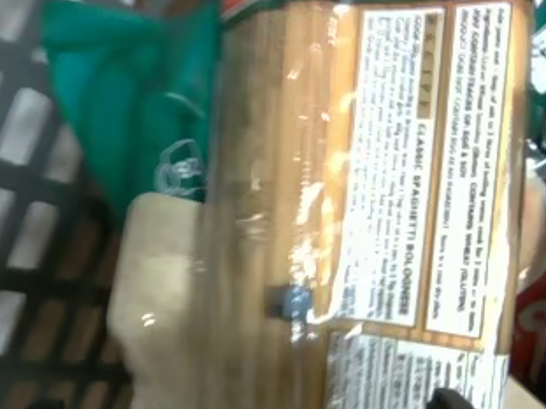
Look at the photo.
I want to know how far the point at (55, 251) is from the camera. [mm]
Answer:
208
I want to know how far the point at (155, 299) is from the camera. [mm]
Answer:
163
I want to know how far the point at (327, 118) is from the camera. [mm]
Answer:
135
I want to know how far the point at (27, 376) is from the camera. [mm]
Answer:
211
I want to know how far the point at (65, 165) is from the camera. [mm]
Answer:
202
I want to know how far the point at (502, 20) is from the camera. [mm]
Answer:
131
